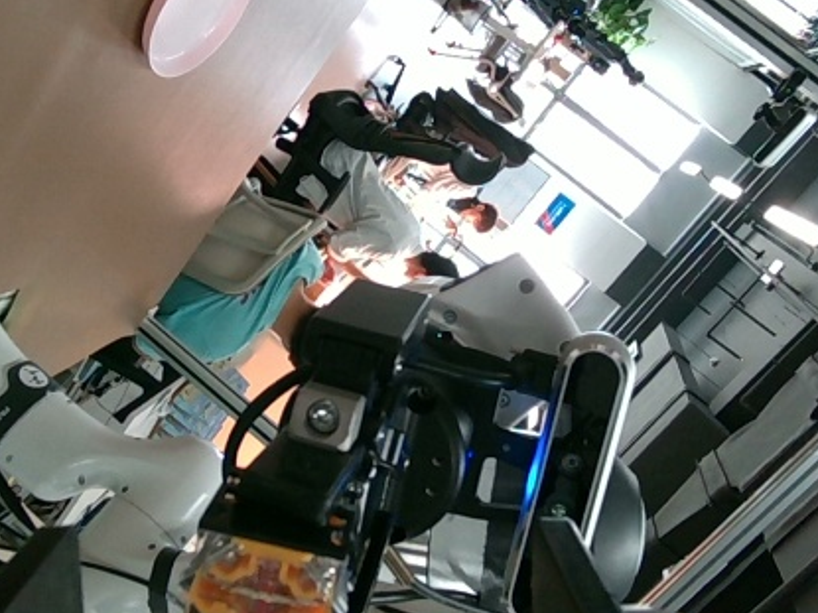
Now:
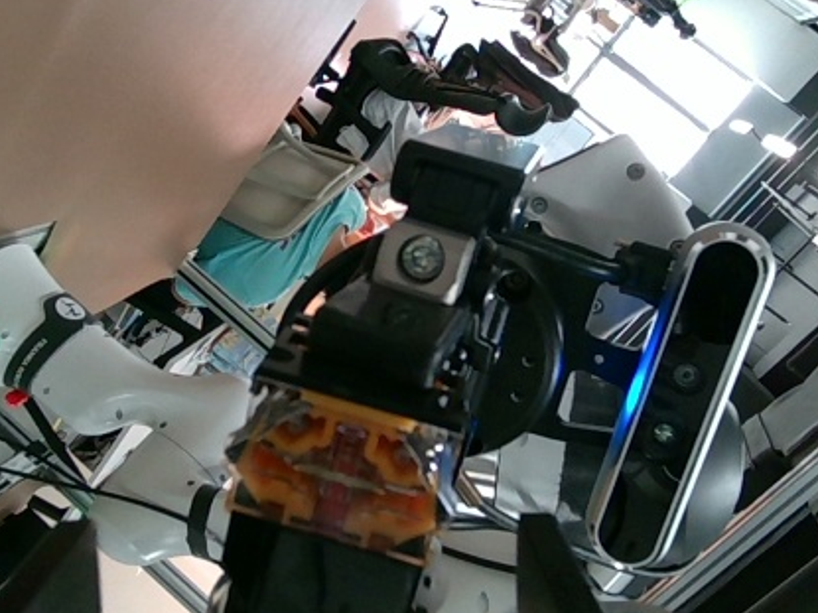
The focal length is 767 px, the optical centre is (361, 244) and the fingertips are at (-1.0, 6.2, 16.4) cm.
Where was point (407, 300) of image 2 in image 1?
[312, 452]
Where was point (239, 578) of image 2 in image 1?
out of view
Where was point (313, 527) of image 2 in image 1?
out of view
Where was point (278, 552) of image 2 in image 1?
out of view
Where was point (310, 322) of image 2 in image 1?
[240, 475]
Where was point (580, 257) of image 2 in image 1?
[475, 372]
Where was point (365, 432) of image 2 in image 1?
[279, 563]
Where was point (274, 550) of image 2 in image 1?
out of view
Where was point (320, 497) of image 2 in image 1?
[249, 612]
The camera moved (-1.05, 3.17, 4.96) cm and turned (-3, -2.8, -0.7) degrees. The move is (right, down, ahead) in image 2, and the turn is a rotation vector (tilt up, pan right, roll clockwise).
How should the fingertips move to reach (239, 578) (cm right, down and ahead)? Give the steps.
Same point in image 1: out of view, so can't triangulate
Estimated depth ~ 15.7 cm
Right of the camera = (x - centre x) * depth / focal length = (239 - 361) * 15.7 / 767 = -2.5 cm
Down from the camera = (y - centre y) * depth / focal length = (578 - 244) * 15.7 / 767 = 6.8 cm
Offset = (right, down, depth) - fingertips = (-2.5, 6.8, 15.7) - (-1.0, 6.2, 16.4) = (-1.5, 0.6, -0.7) cm
Is that point where the fingertips would close? yes
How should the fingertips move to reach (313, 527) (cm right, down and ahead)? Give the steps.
Same point in image 1: out of view, so can't triangulate
Estimated depth ~ 15.0 cm
Right of the camera = (x - centre x) * depth / focal length = (313 - 361) * 15.0 / 767 = -0.9 cm
Down from the camera = (y - centre y) * depth / focal length = (527 - 244) * 15.0 / 767 = 5.5 cm
Offset = (right, down, depth) - fingertips = (-0.9, 5.5, 15.0) - (-1.0, 6.2, 16.4) = (0.1, -0.7, -1.4) cm
Is that point where the fingertips would close? yes
